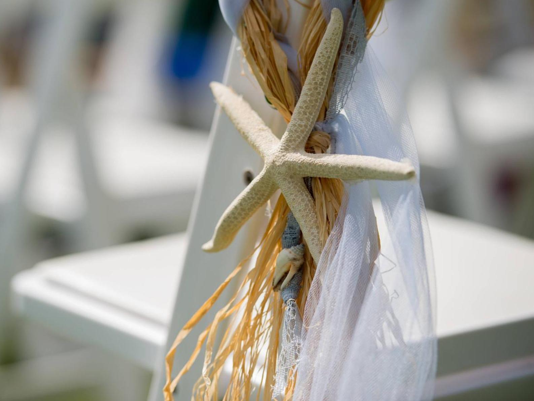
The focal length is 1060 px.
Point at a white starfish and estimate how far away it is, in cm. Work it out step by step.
Pixel: (295, 154)
Edges: (220, 250), (341, 17)
Span in the image = sqrt((341 - 220)^2 + (250 - 17)^2) = 263 px
Actual span: about 15.2 cm
Distance = focal length * actual span / span in the image = 1060 * 15.2 / 263 = 61.3 cm
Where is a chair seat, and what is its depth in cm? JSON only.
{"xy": [58, 169], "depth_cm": 158.8}
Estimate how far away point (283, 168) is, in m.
0.612
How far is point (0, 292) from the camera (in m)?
1.368
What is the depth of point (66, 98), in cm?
136.4
